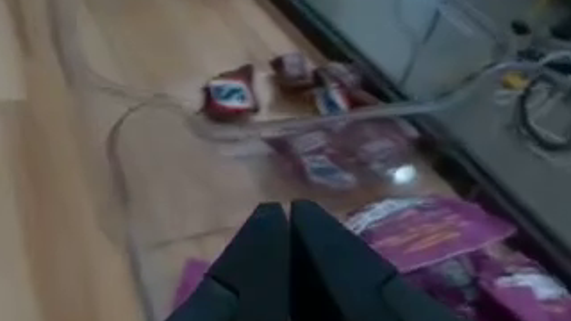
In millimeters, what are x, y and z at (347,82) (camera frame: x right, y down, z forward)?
(45, -58, 439)

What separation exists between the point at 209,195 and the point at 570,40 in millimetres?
2781

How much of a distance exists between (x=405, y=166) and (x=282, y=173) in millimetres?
87

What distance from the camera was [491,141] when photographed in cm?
42.8

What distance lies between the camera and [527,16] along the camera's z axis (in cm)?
287.1

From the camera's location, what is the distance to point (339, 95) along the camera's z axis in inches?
16.51

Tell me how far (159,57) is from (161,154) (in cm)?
11.7

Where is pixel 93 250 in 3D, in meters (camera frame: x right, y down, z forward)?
(-0.102, 0.048, 0.302)

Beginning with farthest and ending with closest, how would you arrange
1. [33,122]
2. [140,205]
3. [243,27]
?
[243,27] → [33,122] → [140,205]

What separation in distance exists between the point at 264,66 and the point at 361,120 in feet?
0.37

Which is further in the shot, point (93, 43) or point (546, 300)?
point (93, 43)

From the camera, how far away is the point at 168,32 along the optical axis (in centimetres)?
48.9

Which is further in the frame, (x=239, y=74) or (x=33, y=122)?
(x=239, y=74)

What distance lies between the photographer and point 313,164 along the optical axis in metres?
0.36

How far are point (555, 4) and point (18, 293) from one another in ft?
10.73

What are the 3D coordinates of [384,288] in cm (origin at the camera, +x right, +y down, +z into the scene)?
(1.2, 1.5, 7.3)

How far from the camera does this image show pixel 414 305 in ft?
0.23

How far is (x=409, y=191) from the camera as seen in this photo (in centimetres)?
39.6

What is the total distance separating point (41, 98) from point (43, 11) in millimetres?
130

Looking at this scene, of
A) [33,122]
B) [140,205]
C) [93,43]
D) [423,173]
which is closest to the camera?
[140,205]

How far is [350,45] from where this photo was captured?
499mm

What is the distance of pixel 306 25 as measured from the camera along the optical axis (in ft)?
1.74

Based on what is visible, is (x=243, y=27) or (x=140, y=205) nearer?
(x=140, y=205)
